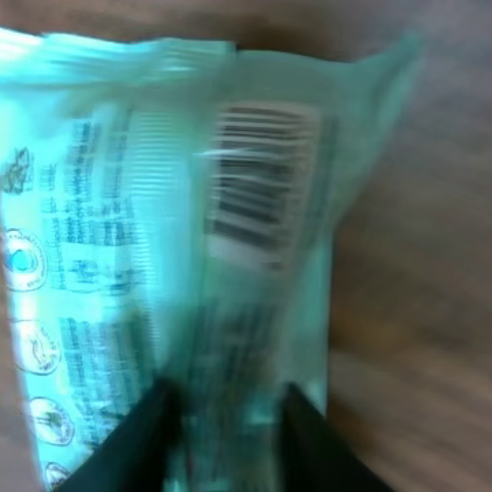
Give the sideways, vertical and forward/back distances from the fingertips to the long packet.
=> Move the gripper 0.7 centimeters to the left, 5.3 centimeters up and 0.9 centimeters forward.
